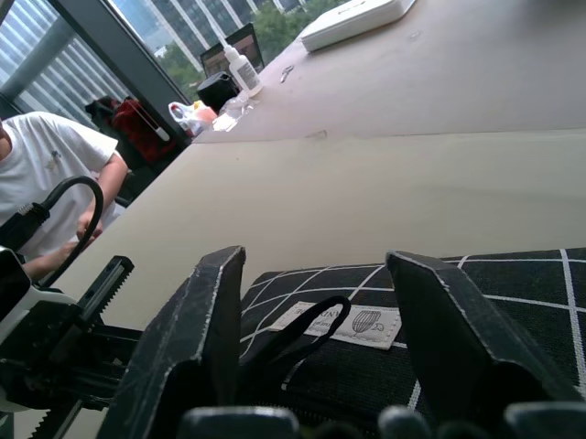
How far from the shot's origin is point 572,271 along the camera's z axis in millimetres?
136

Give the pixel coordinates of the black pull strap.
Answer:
(298, 340)

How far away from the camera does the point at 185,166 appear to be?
58.9cm

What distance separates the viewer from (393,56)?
413mm

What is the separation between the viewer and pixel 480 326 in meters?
0.062

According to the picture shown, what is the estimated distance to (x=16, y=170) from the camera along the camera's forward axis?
0.978 m

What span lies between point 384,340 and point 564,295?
2.65 inches

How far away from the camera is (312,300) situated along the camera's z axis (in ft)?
0.632

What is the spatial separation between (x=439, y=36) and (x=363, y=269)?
0.311m

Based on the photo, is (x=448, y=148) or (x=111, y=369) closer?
(x=111, y=369)

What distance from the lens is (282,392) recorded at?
0.152 m

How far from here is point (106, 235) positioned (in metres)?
0.588

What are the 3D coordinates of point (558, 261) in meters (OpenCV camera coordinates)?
(0.109, 0.017, 0.144)

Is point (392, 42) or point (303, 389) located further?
point (392, 42)

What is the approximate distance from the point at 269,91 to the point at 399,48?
0.826 ft

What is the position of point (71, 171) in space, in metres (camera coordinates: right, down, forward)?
(-0.633, -0.140, 1.049)

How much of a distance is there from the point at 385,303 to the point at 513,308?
5.0cm

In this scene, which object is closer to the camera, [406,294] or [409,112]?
[406,294]
